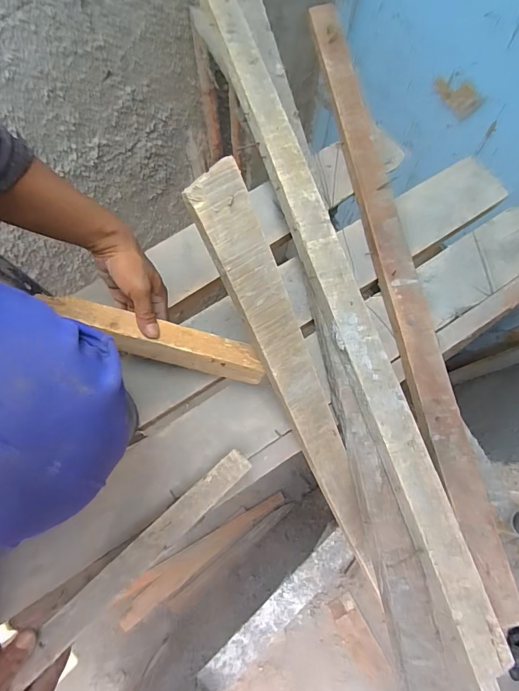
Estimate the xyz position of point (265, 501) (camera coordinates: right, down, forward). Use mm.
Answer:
(25, 867, 2217)

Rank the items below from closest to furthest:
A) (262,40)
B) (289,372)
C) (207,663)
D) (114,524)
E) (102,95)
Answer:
(289,372) < (114,524) < (262,40) < (102,95) < (207,663)

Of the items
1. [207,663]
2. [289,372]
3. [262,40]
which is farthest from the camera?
[207,663]

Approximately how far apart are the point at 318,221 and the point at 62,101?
2.283ft

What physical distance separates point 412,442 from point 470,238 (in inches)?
15.56

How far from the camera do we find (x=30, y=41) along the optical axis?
74.0cm

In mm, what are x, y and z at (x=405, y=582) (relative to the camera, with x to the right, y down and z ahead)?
(188, 308, 526)

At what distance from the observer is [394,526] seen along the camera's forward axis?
541 millimetres

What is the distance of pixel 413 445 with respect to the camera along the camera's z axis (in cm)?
53.5

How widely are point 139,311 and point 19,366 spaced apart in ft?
0.870

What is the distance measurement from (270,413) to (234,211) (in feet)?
1.046

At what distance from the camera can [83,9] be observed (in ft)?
2.502

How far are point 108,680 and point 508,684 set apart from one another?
2008mm

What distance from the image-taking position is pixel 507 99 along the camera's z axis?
1.013 meters

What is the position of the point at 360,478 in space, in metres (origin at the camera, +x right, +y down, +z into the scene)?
(0.139, 0.186, 0.559)

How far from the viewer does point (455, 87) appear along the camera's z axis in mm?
1074

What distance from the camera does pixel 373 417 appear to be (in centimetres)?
54.2

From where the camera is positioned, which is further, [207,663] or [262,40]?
[207,663]

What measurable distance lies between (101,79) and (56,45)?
0.390 ft

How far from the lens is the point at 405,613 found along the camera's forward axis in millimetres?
519

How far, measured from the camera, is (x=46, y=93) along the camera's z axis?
0.830 meters

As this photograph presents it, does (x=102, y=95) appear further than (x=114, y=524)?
Yes
